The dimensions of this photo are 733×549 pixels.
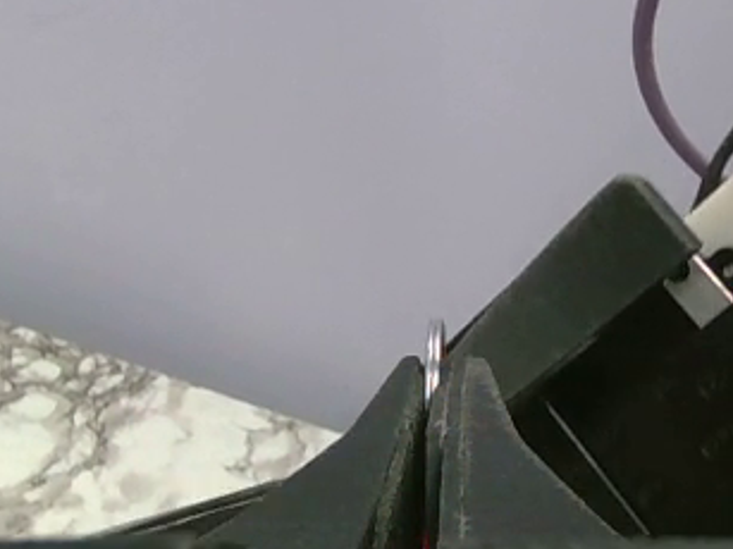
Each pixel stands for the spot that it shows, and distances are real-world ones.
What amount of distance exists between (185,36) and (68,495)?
1.045ft

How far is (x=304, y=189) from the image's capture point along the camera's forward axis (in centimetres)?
72.0

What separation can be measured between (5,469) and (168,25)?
0.31 m

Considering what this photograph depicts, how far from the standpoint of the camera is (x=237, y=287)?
751 mm

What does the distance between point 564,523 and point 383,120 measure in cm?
63.4

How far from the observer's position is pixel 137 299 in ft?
2.48

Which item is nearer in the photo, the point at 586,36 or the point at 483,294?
the point at 586,36

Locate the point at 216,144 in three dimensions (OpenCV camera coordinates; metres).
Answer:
(-0.109, -0.096, 0.708)

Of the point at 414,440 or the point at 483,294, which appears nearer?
the point at 414,440

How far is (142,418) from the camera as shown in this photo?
0.67m

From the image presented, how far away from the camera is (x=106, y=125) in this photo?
2.309 ft

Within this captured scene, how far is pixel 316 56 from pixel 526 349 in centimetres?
53.2

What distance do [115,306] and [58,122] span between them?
0.15 m

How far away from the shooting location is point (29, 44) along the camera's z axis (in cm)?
68.2

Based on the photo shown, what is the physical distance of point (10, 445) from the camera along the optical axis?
59.7 centimetres

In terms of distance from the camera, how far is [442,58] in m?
0.68

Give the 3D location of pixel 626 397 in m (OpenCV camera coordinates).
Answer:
(0.054, 0.026, 0.191)

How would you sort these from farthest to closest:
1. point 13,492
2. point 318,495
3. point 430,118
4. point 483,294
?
point 483,294, point 430,118, point 13,492, point 318,495

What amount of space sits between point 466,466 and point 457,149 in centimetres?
62.6

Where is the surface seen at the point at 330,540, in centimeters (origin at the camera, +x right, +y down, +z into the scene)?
(-0.3, 2.2, 7.7)

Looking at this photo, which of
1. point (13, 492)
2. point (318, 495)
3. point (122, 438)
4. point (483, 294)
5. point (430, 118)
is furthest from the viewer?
point (483, 294)

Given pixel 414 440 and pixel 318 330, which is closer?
pixel 414 440

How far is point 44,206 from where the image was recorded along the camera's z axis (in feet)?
2.39
